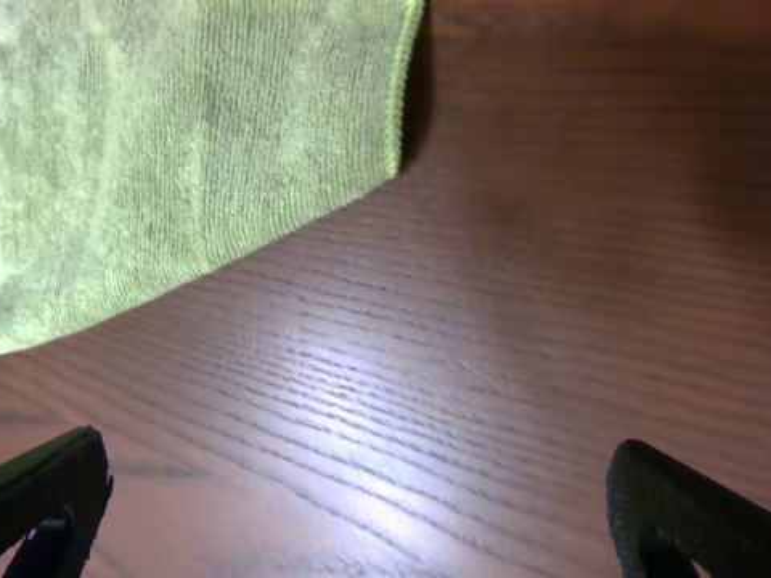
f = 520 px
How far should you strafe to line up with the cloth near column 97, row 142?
Left: 10.7 cm
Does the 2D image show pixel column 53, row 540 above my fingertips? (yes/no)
No
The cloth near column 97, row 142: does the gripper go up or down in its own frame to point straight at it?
Up
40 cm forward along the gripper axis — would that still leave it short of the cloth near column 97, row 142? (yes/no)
No
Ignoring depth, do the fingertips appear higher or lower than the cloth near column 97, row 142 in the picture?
Lower
